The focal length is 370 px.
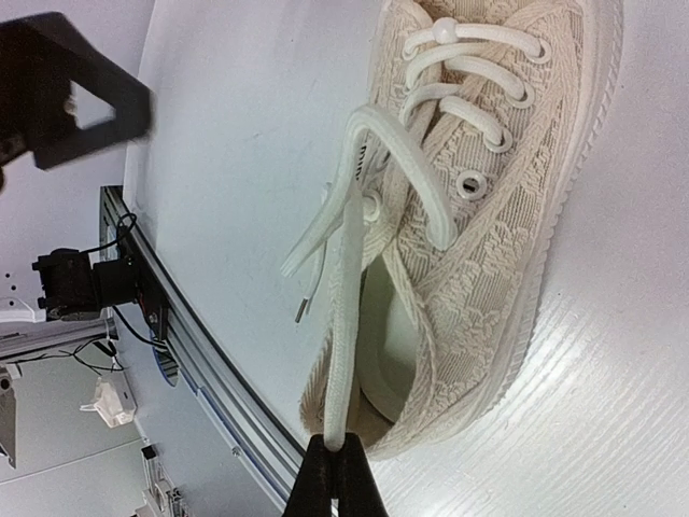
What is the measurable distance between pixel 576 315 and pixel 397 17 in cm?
14.0

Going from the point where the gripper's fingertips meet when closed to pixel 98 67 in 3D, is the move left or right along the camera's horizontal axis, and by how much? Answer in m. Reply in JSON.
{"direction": "left", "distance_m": 0.080}

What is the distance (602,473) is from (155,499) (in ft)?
3.28

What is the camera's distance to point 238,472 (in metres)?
0.37

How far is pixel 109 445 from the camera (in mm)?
1387

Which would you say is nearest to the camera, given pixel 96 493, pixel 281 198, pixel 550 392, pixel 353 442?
pixel 353 442

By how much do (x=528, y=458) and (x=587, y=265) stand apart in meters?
0.10

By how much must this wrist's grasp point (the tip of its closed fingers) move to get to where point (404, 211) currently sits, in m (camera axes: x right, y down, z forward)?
(0.017, -0.065, 0.009)

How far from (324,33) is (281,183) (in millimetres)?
106

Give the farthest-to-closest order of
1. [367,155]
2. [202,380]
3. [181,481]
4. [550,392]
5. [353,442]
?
[181,481] → [202,380] → [550,392] → [367,155] → [353,442]

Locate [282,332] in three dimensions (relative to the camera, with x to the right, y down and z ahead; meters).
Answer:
(-0.041, 0.055, 0.277)

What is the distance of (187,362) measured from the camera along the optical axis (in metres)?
0.40

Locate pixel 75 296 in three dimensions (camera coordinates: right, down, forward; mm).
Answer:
(-316, 45, 372)

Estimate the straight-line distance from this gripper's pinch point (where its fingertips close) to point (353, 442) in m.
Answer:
0.01

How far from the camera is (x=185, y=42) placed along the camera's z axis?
1.101 ft

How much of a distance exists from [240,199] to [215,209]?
4.4 centimetres

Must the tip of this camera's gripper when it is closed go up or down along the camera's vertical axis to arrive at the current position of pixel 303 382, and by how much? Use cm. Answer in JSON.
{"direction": "down", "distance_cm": 4.3}

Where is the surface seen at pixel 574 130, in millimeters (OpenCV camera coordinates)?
(71, -38, 91)

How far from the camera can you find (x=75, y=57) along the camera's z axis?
92 mm

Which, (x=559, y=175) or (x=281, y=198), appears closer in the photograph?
(x=559, y=175)

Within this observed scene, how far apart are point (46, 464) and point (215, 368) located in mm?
1651

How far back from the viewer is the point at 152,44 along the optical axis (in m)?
0.41

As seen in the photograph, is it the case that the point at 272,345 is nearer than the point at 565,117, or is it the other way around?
the point at 565,117

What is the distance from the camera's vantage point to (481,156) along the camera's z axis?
0.10m

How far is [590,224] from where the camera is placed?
0.13 metres

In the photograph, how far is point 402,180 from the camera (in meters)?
0.10
